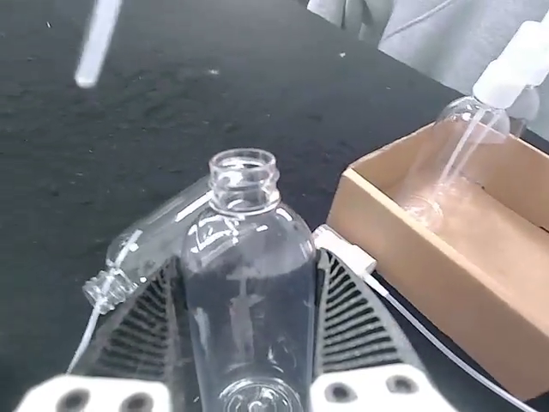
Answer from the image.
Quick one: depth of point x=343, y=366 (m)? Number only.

0.087

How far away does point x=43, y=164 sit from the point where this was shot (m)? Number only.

0.290

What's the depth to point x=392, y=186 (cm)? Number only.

32.0

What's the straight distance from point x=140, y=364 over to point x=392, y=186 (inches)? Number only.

10.6

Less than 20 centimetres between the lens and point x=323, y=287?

yes

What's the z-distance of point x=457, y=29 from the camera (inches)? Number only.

21.9

